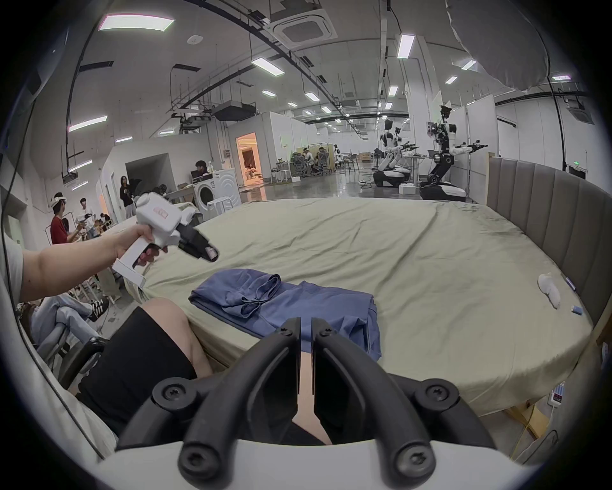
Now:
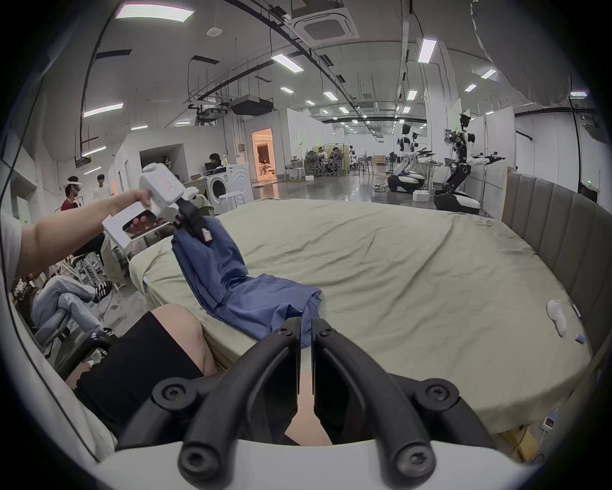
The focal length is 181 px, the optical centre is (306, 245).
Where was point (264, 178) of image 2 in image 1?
[250, 182]
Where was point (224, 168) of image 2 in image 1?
[210, 175]
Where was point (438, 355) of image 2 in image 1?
[428, 331]
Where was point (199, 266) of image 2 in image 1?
moved
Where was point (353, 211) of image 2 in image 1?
[338, 206]
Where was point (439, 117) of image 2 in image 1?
[420, 111]
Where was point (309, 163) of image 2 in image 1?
[295, 164]
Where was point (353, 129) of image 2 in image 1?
[336, 128]
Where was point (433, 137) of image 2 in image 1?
[416, 130]
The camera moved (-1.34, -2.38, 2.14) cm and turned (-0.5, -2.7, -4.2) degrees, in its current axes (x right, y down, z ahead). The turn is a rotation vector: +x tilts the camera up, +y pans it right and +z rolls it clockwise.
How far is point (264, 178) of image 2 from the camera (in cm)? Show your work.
Match in image 1: (250, 182)
Lens distortion: small
With the camera's turn undone = (250, 182) rotated by (0.5, 2.7, 4.2) degrees = (264, 177)
Disparity in y = 177 − 178 = -1 px, too small to triangulate
Estimated depth ≈ 745.5 cm
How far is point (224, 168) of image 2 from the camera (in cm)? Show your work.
Match in image 1: (210, 175)
Lens distortion: too large to triangulate
Estimated depth ≈ 253.6 cm
